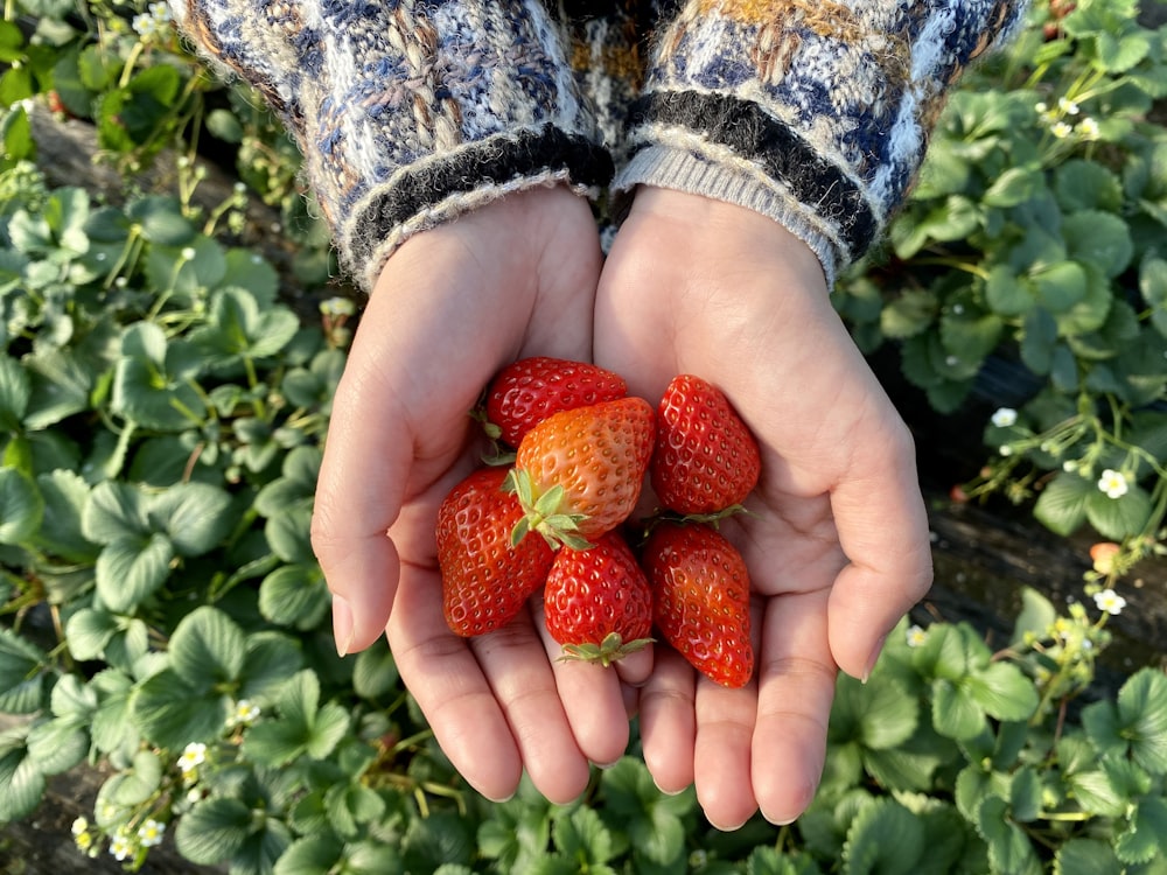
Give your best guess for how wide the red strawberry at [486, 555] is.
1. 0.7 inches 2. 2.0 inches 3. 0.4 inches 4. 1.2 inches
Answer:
4.
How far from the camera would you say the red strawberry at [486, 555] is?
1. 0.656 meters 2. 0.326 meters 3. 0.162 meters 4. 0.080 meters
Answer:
2.
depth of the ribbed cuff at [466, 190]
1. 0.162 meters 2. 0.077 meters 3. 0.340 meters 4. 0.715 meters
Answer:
3.
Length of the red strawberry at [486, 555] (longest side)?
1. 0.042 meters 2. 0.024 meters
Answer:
1.
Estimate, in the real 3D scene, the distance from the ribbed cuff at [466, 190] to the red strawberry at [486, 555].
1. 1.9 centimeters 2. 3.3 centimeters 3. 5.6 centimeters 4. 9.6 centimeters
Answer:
4.
